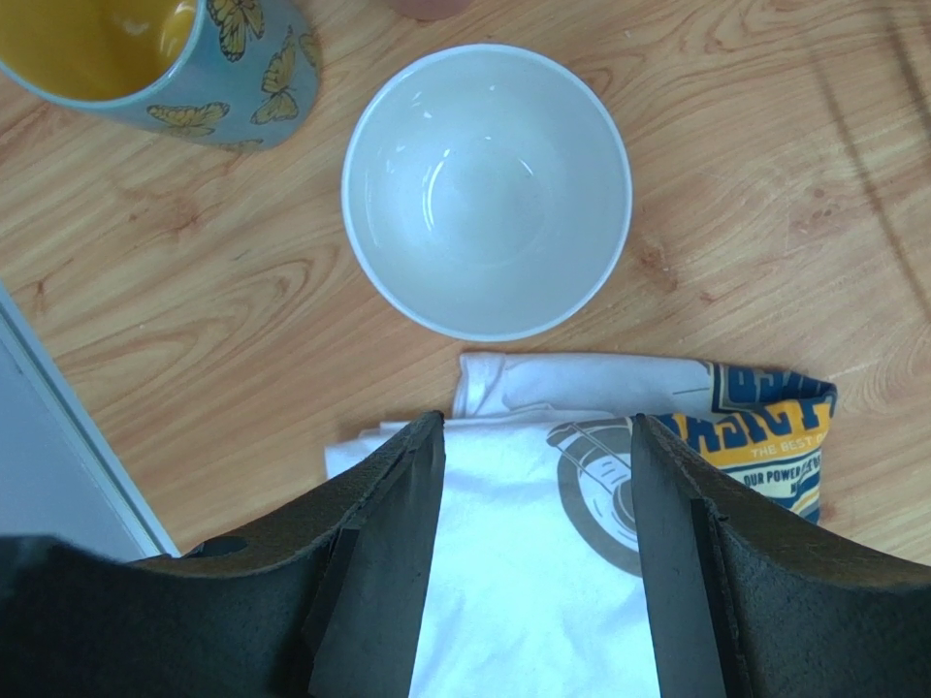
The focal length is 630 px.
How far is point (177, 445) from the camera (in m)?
0.36
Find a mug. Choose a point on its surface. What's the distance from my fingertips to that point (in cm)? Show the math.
Where the fingertips would meet: pixel (537, 435), depth ≈ 14.9 cm
Mug: pixel (193, 69), depth ≈ 21.9 cm
Forward = object depth - fingertip depth = 21.9 - 14.9 = 7.0 cm
Right of the fingertips ≈ -12.1 cm
Down from the fingertips ≈ -11.9 cm
Distance = √(forward² + right² + down²) = √(7.0² + (-12.1)² + (-11.9)²) = 18.4 cm
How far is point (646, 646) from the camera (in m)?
0.34
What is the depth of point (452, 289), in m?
0.30
